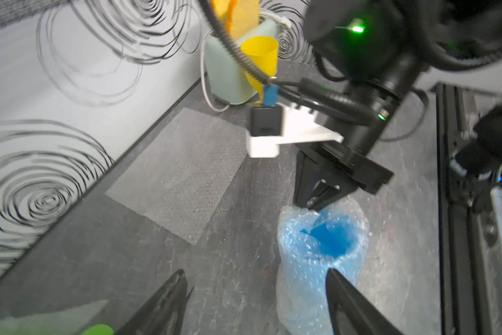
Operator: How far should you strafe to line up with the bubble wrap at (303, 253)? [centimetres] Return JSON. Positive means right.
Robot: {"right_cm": 4.7}
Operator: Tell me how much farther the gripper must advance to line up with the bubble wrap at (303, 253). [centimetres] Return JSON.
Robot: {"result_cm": 6.9}
